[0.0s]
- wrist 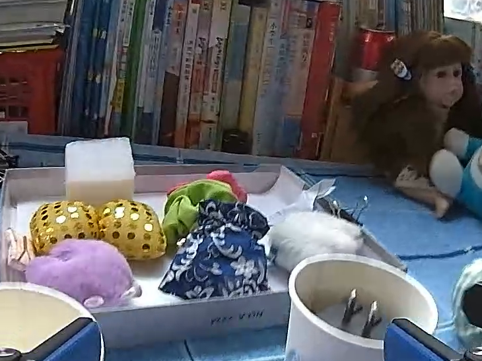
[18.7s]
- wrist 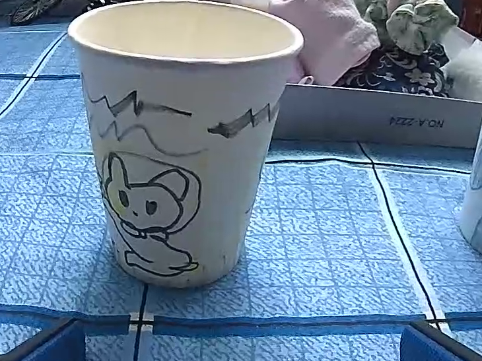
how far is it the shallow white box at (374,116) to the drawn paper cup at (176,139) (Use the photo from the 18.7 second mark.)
That's roughly 16.6 cm.
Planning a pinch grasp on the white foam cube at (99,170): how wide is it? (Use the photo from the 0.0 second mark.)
The white foam cube at (99,170): about 6.0 cm.
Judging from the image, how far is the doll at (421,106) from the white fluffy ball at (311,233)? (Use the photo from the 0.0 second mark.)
The distance is about 33.2 cm.
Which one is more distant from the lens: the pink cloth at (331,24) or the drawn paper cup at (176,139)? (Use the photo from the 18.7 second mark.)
The pink cloth is farther.
